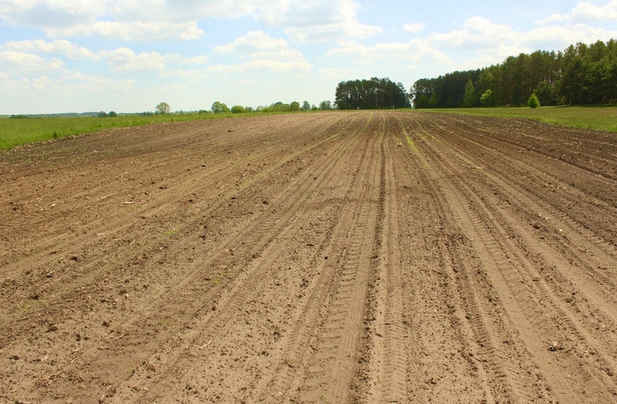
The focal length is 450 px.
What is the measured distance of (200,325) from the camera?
4627 mm

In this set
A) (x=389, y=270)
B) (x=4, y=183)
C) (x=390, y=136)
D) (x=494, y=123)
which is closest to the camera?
(x=389, y=270)

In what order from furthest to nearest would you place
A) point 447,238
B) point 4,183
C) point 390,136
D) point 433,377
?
point 390,136 → point 4,183 → point 447,238 → point 433,377

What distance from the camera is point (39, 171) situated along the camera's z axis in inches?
545

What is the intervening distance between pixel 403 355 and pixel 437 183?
26.0 feet

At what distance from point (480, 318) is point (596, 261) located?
2603 millimetres

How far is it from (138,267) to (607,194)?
9.48m

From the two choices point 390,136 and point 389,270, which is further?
point 390,136

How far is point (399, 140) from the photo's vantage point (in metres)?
22.3

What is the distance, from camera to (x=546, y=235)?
7.17 metres

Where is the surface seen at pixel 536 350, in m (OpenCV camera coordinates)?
(2.09, 1.36, 4.11)

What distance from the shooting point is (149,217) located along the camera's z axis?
340 inches

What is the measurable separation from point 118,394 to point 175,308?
4.68ft

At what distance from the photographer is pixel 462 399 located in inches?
138

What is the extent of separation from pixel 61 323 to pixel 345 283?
125 inches

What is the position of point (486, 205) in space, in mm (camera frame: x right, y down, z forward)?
(3580, 79, 9017)

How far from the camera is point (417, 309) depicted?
16.1ft

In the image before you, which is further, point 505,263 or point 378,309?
point 505,263

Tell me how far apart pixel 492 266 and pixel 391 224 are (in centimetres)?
221

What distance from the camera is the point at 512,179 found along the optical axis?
11.6 m

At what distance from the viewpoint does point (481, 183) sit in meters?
11.2

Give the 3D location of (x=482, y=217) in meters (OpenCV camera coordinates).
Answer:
(3.18, 0.29, 8.22)
